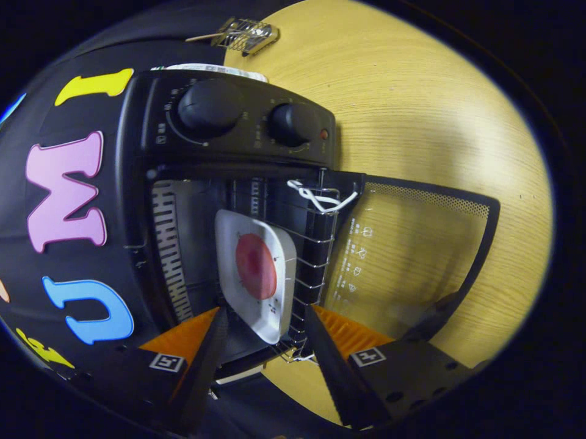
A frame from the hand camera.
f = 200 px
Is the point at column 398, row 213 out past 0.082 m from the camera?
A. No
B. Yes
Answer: B
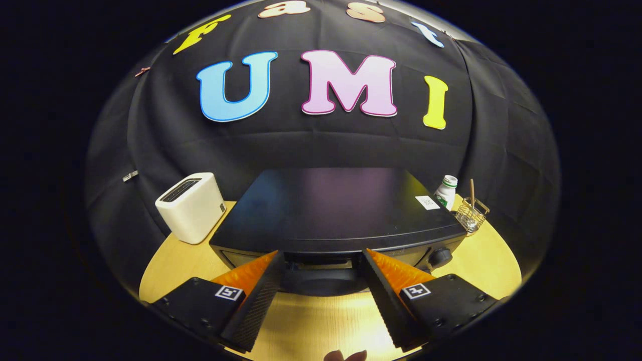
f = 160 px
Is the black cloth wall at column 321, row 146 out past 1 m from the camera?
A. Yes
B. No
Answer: B
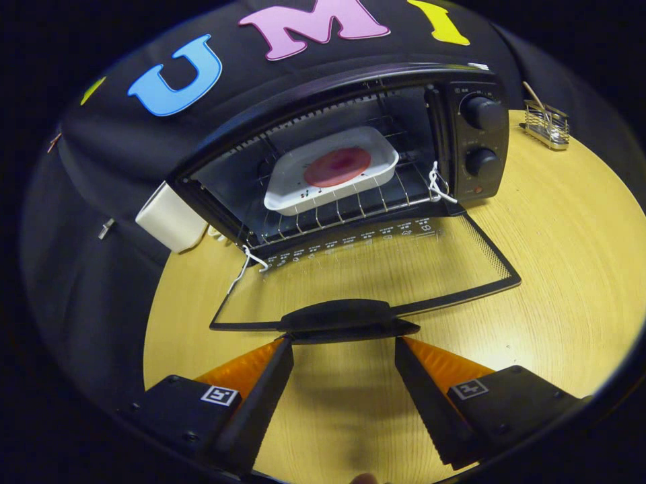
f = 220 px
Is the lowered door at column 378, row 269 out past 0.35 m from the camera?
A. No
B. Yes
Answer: A
